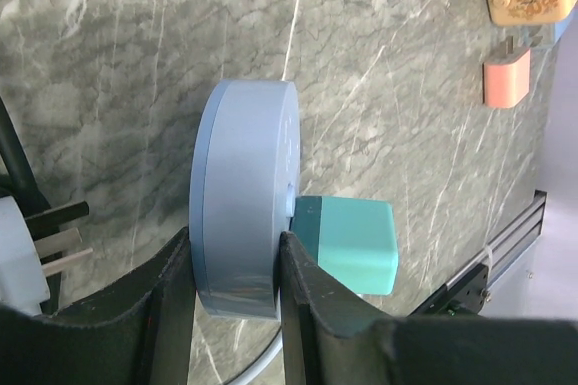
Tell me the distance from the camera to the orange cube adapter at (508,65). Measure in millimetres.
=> 340
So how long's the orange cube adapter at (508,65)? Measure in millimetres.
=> 62
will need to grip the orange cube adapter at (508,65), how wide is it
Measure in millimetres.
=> 41
